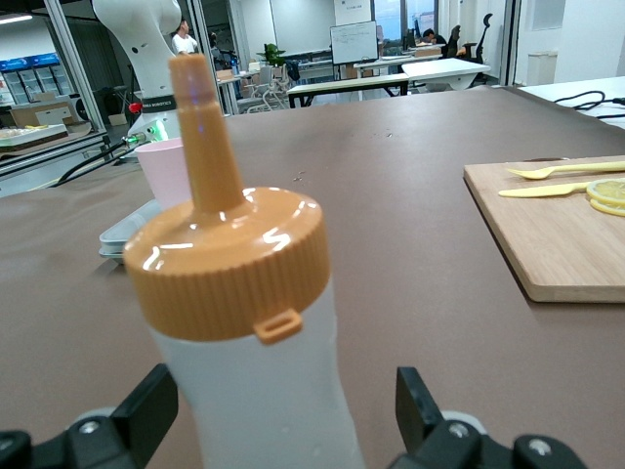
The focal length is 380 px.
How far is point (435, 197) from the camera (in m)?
0.515
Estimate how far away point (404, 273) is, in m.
0.357
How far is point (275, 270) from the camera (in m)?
0.077
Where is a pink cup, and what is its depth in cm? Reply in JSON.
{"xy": [161, 158], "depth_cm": 41.8}
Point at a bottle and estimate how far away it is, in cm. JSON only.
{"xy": [229, 269], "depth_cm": 7.4}
